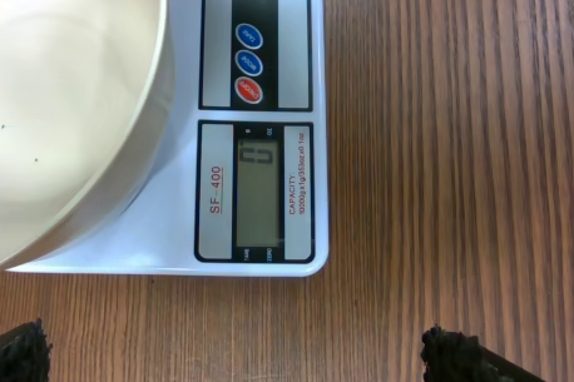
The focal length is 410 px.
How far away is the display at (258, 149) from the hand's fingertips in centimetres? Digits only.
11.8
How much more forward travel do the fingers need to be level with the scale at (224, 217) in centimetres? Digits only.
9.9
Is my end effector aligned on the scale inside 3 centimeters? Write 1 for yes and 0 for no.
1
